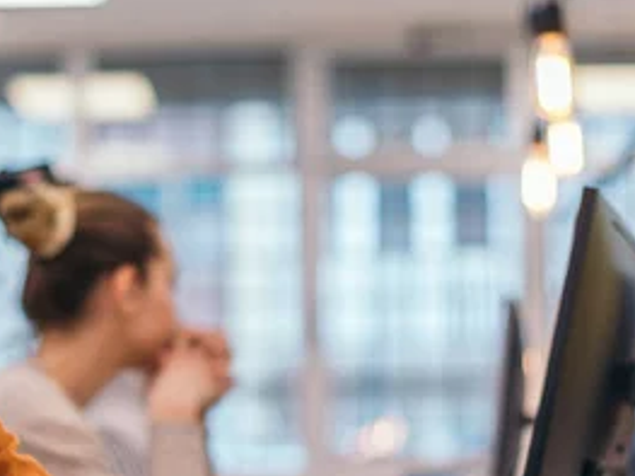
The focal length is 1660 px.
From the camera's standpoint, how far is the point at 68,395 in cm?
298

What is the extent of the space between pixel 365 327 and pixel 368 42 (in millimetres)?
1373

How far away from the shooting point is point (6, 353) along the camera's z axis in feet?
24.0

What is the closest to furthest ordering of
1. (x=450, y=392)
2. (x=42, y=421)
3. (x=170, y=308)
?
(x=42, y=421), (x=170, y=308), (x=450, y=392)

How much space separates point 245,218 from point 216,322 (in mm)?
528

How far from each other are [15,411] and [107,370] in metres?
0.47

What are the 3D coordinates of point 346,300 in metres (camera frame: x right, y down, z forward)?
(0.14, 0.30, 8.06)

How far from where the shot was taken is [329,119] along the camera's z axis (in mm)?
8179

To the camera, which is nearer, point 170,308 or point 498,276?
point 170,308

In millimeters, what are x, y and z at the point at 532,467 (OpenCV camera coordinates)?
(196, 210, 1529)

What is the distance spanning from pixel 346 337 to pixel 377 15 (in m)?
1.54

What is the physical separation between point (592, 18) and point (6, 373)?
18.2 ft

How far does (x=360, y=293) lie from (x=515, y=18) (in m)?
1.49

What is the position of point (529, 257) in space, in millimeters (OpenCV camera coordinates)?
(1023, 94, 8083)

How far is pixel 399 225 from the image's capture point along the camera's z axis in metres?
8.10

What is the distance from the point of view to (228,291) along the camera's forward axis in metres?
8.05

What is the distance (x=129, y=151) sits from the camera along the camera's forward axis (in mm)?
8057

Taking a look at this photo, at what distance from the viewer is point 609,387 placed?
1.72 metres

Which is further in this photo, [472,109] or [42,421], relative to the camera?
[472,109]

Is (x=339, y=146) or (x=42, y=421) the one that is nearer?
(x=42, y=421)

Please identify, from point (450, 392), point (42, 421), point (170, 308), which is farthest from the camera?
point (450, 392)

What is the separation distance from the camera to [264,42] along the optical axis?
26.5 ft

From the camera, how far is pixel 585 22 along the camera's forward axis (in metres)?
7.93
